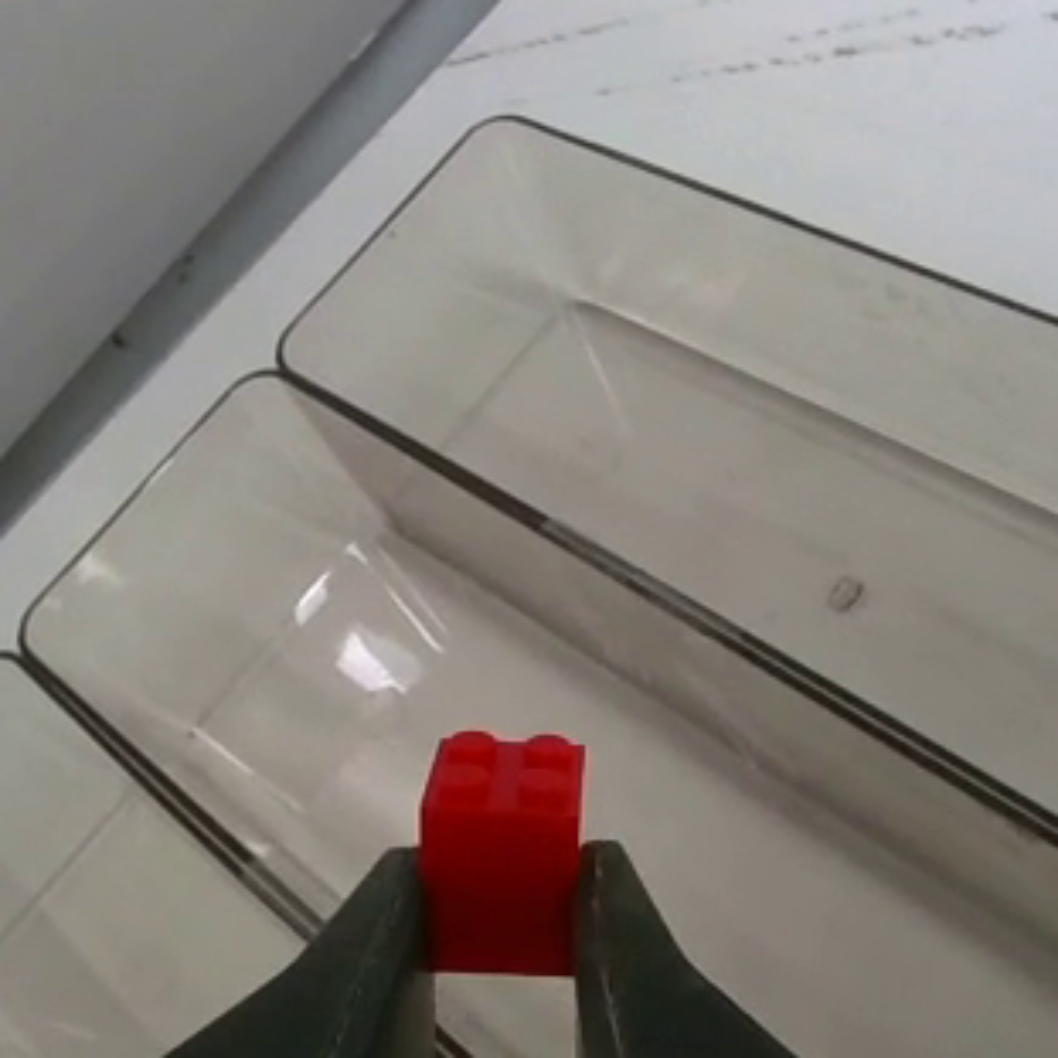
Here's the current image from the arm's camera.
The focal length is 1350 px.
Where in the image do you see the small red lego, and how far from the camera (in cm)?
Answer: (501, 845), 13.5 cm
